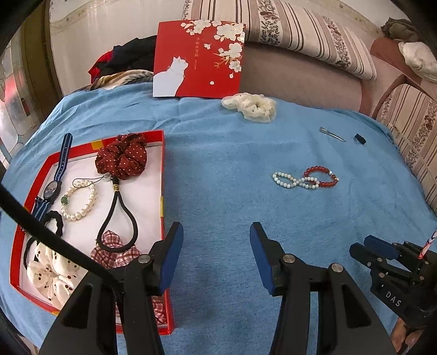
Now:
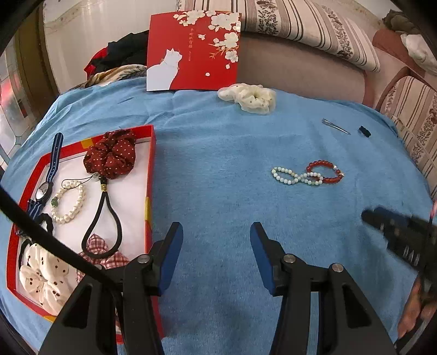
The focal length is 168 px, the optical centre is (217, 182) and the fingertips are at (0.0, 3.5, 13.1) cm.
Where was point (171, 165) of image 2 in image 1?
[180, 168]
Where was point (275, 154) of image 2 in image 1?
[276, 160]
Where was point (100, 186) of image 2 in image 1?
[112, 186]
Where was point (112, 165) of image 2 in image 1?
[126, 166]
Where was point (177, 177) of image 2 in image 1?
[186, 180]
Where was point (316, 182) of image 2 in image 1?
[313, 186]
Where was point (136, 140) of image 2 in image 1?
[147, 144]
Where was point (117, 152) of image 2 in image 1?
[130, 154]
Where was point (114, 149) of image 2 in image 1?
[127, 152]
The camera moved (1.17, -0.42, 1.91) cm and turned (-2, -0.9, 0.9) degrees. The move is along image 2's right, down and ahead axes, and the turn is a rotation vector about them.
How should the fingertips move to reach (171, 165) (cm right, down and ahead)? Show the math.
Match in image 1: (180, 168)
Lens distortion: too large to triangulate
Estimated depth ≈ 21.6 cm
Right of the camera ≈ -6.1 cm
Down from the camera ≈ -2.3 cm
Offset = (right, down, depth) - fingertips = (-6.1, -2.3, 21.6) - (0.0, 3.5, 13.1) = (-6.1, -5.8, 8.5) cm
Would closing now pinch that exact spot? no
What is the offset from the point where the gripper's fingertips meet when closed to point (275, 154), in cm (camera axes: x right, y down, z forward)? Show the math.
Match in image 1: (276, 160)
Lens distortion: small
With the camera's turn undone = (276, 160) rotated by (2, 0.9, -0.9) degrees = (279, 153)
Shift in x = 279 - 275 = 4 px, too small to triangulate
Estimated depth ≈ 23.7 cm
Right of the camera ≈ 8.7 cm
Down from the camera ≈ -4.2 cm
Offset = (right, down, depth) - fingertips = (8.7, -4.2, 23.7) - (0.0, 3.5, 13.1) = (8.7, -7.7, 10.6) cm
Would closing now pinch that exact spot? no
